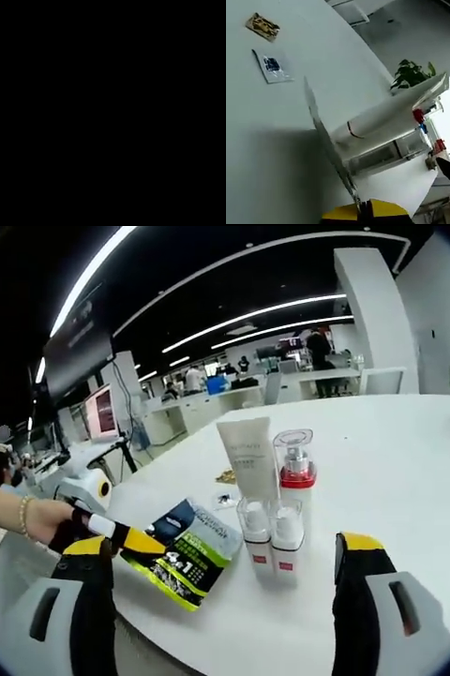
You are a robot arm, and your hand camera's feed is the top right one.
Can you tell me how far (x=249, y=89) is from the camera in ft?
0.527

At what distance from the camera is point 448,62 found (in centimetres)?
209.6

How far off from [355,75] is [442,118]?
2170 mm

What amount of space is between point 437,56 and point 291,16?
273.1 cm

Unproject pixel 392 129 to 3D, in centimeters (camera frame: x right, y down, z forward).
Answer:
(8.5, 2.7, 23.7)

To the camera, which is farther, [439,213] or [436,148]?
[439,213]

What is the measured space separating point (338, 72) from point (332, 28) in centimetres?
31.2

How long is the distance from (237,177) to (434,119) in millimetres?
2545

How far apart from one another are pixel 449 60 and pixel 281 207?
9.562 feet

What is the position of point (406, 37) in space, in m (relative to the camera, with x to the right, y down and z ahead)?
(1.275, -1.519, 2.642)

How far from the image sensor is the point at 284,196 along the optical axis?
13.0 cm

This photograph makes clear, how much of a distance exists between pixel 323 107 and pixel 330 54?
0.701ft

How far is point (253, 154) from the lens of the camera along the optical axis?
12.9 cm

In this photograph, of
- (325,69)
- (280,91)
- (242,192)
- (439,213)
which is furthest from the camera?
(439,213)

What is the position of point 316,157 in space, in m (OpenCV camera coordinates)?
(-0.028, 0.057, 0.193)

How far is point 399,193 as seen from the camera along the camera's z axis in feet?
1.081

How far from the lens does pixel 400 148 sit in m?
0.195

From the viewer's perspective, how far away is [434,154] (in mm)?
1128

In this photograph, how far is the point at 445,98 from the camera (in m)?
2.059

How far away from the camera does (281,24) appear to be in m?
0.284

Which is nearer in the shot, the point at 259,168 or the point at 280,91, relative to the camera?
the point at 259,168

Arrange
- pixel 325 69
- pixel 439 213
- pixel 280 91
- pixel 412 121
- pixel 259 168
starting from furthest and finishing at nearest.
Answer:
pixel 439 213 > pixel 325 69 > pixel 412 121 > pixel 280 91 > pixel 259 168
